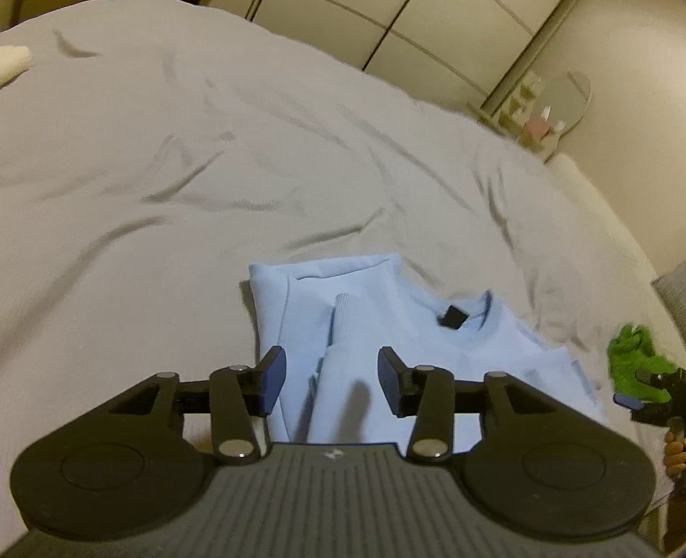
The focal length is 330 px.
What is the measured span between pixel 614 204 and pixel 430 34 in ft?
4.682

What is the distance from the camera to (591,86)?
1.282 meters

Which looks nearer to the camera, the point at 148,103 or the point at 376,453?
the point at 376,453

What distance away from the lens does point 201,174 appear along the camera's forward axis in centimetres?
30.4

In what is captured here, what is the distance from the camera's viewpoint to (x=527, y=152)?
1242mm

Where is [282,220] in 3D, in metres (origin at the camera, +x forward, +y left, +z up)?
(0.322, 0.059, 0.058)

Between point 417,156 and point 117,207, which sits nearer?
point 117,207

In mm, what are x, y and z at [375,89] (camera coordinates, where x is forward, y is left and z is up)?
(895, -102, 578)

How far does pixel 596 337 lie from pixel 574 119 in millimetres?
1515

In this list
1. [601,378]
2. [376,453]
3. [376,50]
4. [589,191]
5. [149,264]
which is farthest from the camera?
[376,50]

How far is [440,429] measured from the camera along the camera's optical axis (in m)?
0.069

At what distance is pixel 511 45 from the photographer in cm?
159.0

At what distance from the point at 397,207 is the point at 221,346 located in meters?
0.345

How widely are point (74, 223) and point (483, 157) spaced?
3.099 feet

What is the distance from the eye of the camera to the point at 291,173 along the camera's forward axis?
386mm

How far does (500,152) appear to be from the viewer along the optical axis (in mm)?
969

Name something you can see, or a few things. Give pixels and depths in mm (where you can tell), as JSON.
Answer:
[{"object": "cream towel", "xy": [2, 65]}, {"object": "mirror", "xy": [567, 98]}, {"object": "ribbed cuff", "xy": [344, 318]}, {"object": "grey cushion", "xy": [681, 292]}, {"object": "grey bedspread", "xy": [206, 167], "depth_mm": 315}, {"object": "light blue sweatshirt", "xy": [384, 337]}]

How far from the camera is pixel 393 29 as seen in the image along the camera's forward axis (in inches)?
61.43
